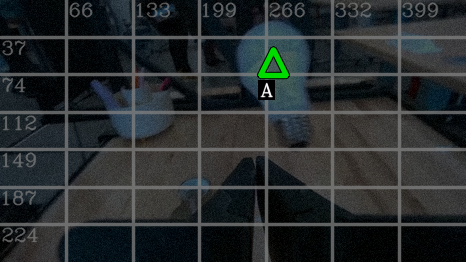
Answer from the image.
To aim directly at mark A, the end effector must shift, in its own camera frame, up.
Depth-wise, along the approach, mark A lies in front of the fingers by 0.07 m.
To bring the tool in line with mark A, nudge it right.
